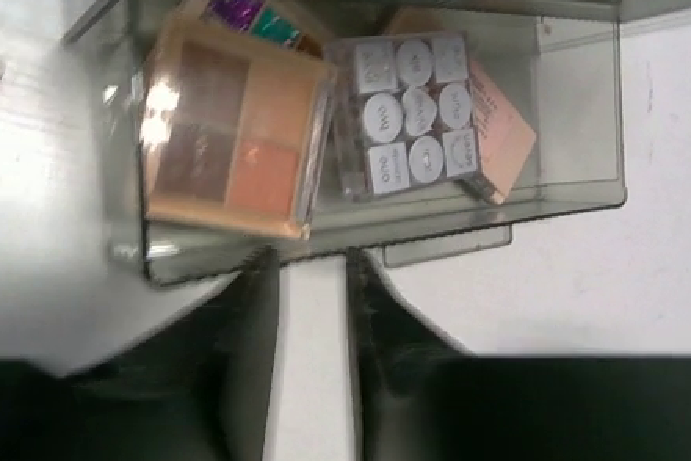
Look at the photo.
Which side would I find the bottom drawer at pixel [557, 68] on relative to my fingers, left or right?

right

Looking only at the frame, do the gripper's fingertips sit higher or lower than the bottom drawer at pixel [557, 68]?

lower

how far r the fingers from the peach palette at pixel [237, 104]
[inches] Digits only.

3.4

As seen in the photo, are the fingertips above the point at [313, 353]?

yes

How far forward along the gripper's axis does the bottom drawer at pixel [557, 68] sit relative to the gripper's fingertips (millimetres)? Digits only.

200

